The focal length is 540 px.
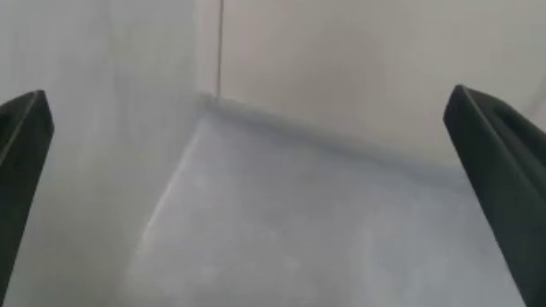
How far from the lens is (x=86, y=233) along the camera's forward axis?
56.1 centimetres

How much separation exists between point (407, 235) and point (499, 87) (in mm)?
294

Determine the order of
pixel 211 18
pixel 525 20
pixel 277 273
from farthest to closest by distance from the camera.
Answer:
pixel 277 273, pixel 211 18, pixel 525 20

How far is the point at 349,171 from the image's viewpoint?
2.928 feet

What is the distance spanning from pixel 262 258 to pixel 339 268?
112 mm

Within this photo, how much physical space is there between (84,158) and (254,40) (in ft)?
0.918

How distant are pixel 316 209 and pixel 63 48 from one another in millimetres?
531

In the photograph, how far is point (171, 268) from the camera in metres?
0.754

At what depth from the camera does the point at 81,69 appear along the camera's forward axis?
43.8 centimetres

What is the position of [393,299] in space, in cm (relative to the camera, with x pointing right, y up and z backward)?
(16.5, -20.5, -78.2)

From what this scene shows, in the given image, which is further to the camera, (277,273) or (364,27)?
(277,273)

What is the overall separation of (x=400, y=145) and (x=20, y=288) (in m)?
0.507

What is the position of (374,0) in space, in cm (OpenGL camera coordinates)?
(10.7, 16.6, -58.8)

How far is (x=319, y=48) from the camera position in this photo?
658mm

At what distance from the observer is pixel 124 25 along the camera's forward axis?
0.490 meters

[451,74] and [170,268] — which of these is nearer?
[451,74]

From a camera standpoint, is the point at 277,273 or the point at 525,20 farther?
the point at 277,273

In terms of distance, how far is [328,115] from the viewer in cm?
74.4

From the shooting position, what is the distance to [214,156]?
0.857 meters

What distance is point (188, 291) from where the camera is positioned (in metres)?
0.739

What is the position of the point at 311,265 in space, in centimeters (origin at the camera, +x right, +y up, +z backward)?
(5.2, -16.1, -79.4)

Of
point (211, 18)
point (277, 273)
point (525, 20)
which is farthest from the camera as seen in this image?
point (277, 273)

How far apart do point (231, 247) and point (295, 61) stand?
11.40 inches
